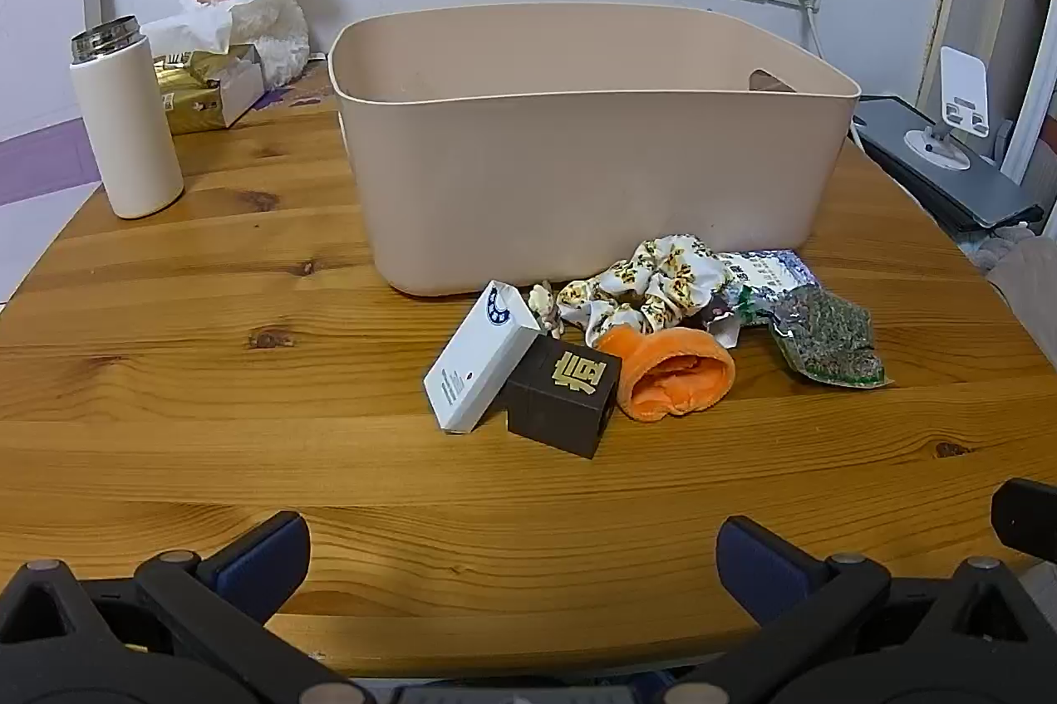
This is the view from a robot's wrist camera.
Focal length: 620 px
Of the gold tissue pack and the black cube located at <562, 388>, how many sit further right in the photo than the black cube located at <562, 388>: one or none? none
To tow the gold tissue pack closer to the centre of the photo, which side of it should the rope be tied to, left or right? right
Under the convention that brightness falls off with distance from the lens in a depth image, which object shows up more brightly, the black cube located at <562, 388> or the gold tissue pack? the black cube
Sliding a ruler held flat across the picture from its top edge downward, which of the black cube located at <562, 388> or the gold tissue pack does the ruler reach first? the gold tissue pack
